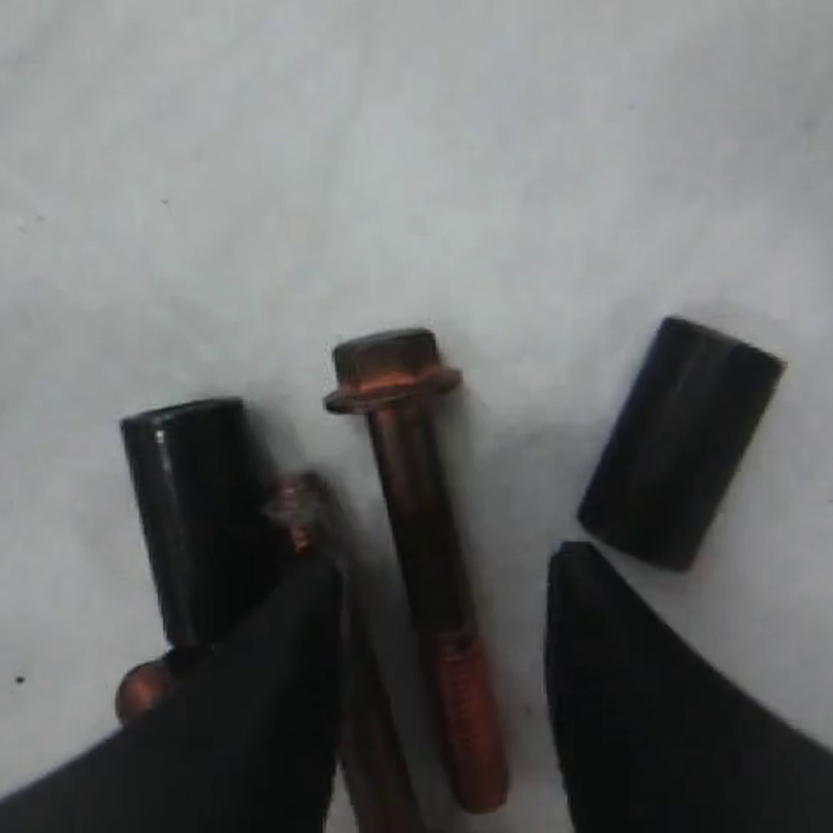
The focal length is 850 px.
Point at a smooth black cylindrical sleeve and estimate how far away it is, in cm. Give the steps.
Location: (682, 443)
Opposite edges: (624, 553), (728, 335)
Size in pixels = √((728 − 624)² + (553 − 335)²) = 242 px
Physical size ≈ 3.4 cm
Depth = focal length × physical size / size in pixels = 850 × 3.4 / 242 = 11.9 cm
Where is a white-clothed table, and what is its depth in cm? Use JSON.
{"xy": [143, 174], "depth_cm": 13.1}
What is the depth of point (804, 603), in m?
0.132
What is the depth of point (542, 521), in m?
0.133
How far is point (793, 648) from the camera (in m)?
0.133
